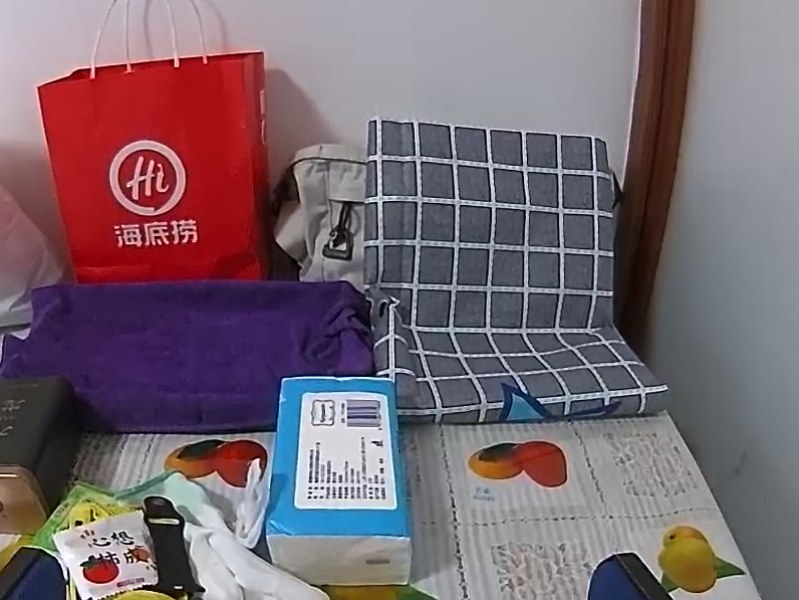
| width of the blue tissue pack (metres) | 0.087 |
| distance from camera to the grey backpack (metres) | 0.641 |
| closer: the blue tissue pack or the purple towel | blue tissue pack |
